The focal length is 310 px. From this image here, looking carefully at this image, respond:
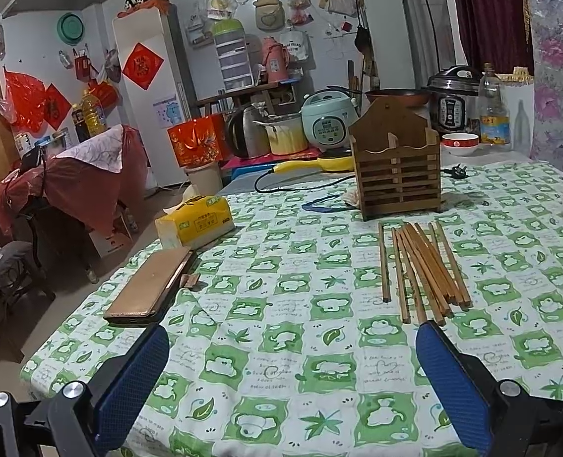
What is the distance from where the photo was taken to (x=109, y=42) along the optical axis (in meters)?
2.311

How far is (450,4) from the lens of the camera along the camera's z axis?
1022 millimetres

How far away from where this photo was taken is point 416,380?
0.641ft

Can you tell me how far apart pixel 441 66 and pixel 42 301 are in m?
3.417

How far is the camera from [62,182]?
1244 millimetres

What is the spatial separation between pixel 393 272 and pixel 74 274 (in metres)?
2.086

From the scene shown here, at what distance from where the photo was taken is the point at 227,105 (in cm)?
230.2

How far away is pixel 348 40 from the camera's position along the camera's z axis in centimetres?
216.4

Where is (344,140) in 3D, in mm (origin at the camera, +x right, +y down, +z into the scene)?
(225, -316, 1045)

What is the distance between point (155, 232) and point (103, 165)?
59.7 cm

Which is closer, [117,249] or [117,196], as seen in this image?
[117,196]

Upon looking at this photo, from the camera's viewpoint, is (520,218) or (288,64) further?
(288,64)

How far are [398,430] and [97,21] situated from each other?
3.655 metres

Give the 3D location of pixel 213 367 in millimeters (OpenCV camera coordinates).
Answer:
(-63, 125, 251)

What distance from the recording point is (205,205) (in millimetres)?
525

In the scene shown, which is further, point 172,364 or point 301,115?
point 301,115

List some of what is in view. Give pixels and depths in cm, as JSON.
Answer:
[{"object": "brown phone case", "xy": [149, 286], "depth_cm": 38.0}, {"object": "brown slatted wooden utensil holder", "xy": [397, 166], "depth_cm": 45.6}, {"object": "yellow tissue pack", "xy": [196, 227], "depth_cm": 50.1}, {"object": "green-and-white checked tablecloth", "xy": [292, 348], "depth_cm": 26.1}]

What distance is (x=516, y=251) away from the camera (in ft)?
1.015
